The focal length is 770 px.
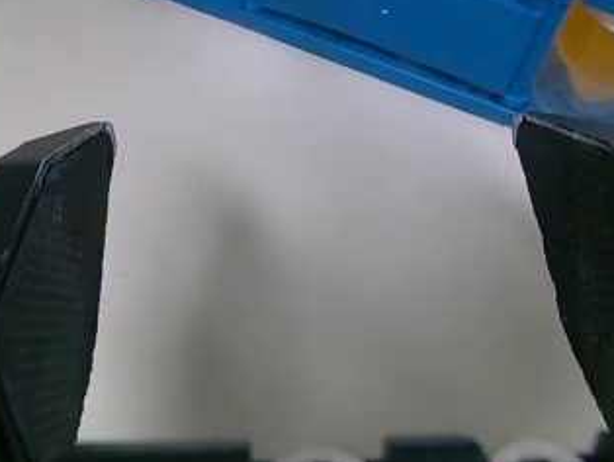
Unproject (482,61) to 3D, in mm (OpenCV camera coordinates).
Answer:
(42, -41, 186)

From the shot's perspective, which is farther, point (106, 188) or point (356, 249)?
point (356, 249)

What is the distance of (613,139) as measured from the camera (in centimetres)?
8.5

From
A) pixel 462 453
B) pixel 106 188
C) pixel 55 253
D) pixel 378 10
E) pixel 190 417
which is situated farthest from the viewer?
pixel 378 10

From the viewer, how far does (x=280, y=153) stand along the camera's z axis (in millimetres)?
184

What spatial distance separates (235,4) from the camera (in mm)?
200

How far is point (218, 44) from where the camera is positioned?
0.201 metres

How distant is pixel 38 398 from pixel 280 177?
0.373ft

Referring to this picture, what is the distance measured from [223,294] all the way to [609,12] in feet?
0.331

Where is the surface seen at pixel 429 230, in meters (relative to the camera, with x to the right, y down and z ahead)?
(0.027, -0.001, 0.179)

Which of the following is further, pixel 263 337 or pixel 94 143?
pixel 263 337

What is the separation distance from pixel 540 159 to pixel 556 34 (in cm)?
9.3

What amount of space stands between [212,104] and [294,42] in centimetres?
3.0

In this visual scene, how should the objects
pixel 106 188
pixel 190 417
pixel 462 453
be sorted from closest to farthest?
pixel 462 453 < pixel 106 188 < pixel 190 417

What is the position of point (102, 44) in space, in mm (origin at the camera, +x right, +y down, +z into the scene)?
(-53, -49, 195)

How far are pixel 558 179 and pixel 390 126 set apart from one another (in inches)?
4.04

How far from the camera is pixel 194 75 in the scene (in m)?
0.194

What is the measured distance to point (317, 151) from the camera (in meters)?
0.187

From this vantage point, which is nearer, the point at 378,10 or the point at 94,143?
the point at 94,143

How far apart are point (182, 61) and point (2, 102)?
0.046 metres

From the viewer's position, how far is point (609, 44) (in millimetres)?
175

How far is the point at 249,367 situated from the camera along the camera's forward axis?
0.153m

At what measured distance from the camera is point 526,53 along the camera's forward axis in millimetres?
180
